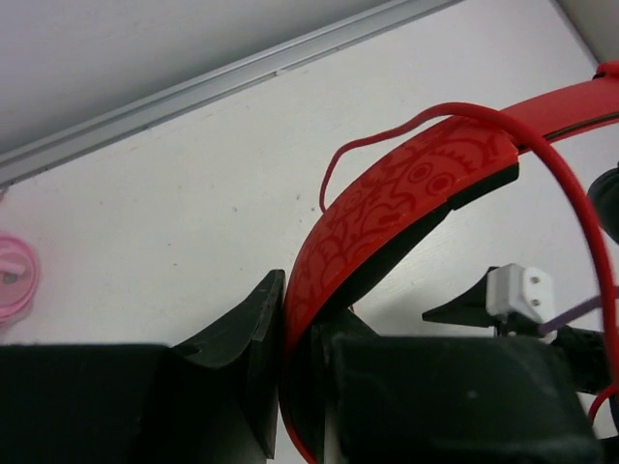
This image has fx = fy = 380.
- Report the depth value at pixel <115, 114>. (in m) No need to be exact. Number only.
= 0.55
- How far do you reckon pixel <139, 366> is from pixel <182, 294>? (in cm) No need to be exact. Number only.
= 49
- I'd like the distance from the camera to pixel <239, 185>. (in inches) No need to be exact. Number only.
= 21
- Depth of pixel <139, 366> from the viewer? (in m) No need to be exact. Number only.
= 0.03
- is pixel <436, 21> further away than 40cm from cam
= yes
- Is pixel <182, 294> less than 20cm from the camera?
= no
